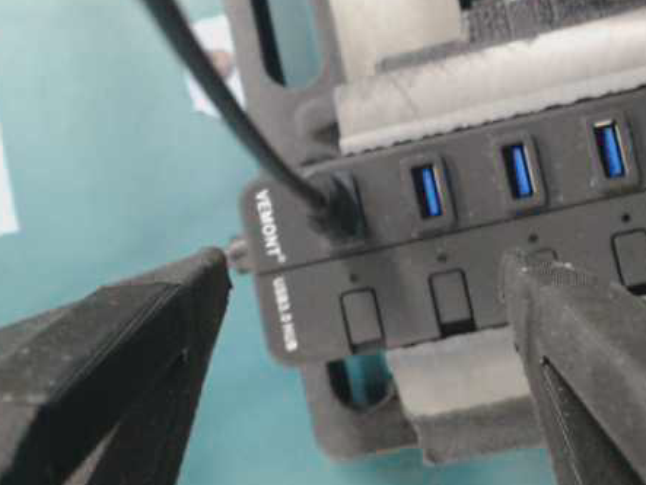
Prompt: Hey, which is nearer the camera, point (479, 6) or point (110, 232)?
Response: point (479, 6)

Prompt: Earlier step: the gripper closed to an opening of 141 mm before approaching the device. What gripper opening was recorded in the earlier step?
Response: 141 mm

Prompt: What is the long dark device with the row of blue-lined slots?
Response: It is a USB hub with several ports.

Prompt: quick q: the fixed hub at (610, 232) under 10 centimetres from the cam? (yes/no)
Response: no

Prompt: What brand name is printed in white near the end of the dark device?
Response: VEMONT

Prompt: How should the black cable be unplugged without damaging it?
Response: Grip it by the plug rather than the cord and pull it straight out of the port.

